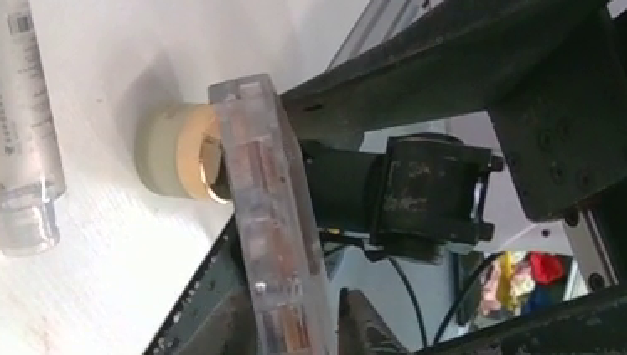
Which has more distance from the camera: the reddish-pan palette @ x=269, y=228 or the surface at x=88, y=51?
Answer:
surface at x=88, y=51
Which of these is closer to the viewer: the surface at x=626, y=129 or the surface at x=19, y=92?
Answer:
surface at x=626, y=129
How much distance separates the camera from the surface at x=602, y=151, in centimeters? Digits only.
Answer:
18.4
